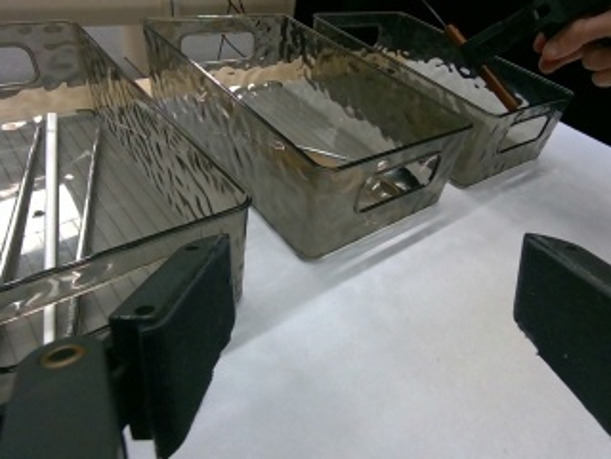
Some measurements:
Estimate the distance that separates point column 79, row 299 and point column 140, row 228. In cm, please.
6.5
Compute the depth of point column 193, row 115 in camera coordinates. In cm, please.
34.6
At what distance from the camera does point column 140, row 228 appear in cm?
28.5
Which of point column 65, row 289 and point column 579, row 27 is at the front, depth-wise?
point column 65, row 289
What's the range from the camera to point column 79, row 299 in cm?
23.4
depth check: point column 474, row 297 vs point column 453, row 173, which is farther
point column 453, row 173
How distant is point column 474, row 297 from point column 65, row 289 in cm?
23.7
